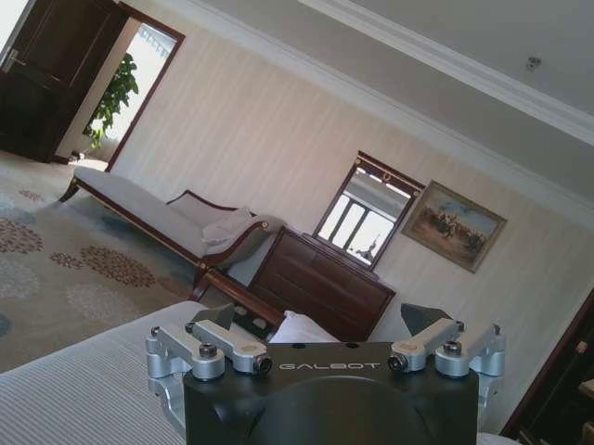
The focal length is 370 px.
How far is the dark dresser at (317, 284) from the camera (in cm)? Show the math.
Actual size ≈ 112.8 cm
Edges: (266, 256), (378, 319)
Size in the image = sqrt((378 - 266)^2 + (319 - 256)^2) = 129 px
Depth = focal length * actual size / size in the image = 370 * 112.8 / 129 = 323.5 cm
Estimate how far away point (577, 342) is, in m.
3.262
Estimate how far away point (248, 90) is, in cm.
389.8
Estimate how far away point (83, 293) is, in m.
2.138
